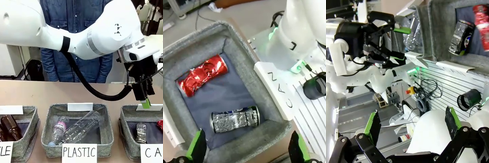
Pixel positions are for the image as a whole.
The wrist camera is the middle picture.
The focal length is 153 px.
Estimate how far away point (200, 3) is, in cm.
140.0
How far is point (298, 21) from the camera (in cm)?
30.2
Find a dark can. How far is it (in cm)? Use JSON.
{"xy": [235, 119], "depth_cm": 34.1}
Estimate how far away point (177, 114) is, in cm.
36.3
